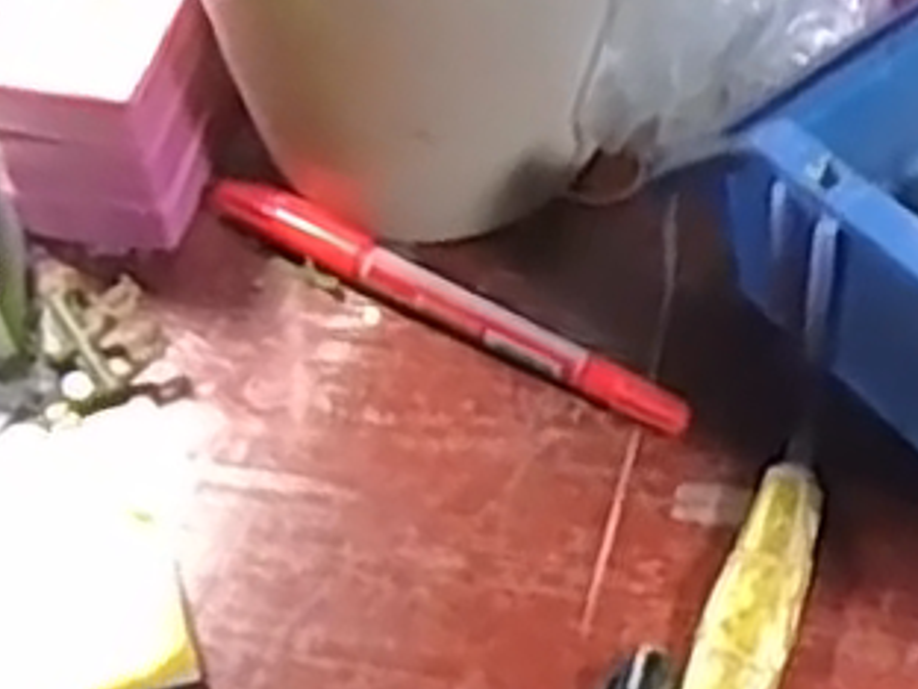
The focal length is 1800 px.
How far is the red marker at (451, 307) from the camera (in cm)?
45.2
